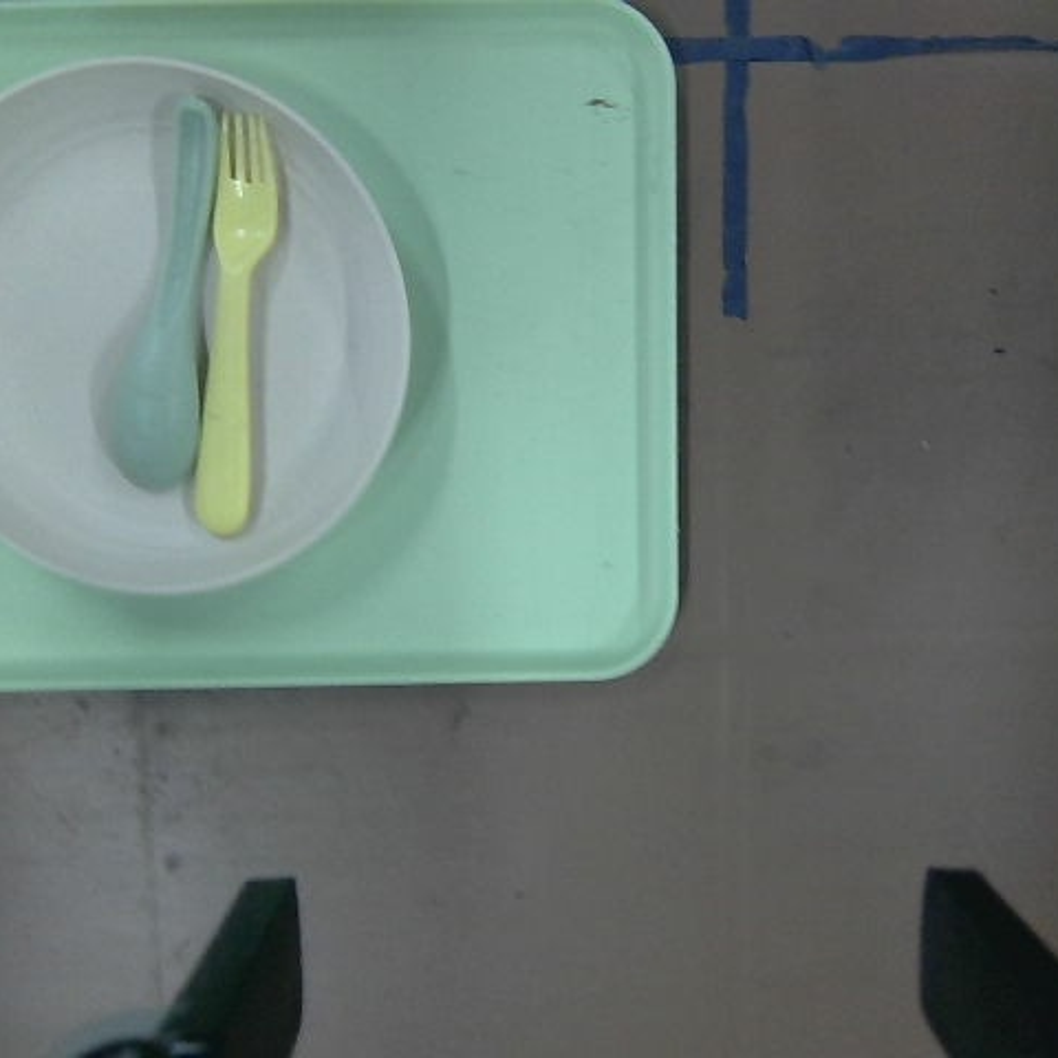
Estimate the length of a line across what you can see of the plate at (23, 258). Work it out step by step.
Real size ~ 19.6 cm
Edge pixels: (6, 538), (291, 111)
Apparent size = sqrt((291 - 6)**2 + (538 - 111)**2) = 513 px
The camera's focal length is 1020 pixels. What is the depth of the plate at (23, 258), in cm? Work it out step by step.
Depth = focal length * real size / apparent size = 1020 * 19.6 / 513 = 39.0 cm
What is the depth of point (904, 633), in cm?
43.0
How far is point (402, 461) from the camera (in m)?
0.417
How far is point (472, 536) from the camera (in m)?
0.422
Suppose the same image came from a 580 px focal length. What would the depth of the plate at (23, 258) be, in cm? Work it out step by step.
Depth = focal length * real size / apparent size = 580 * 19.6 / 513 = 22.2 cm
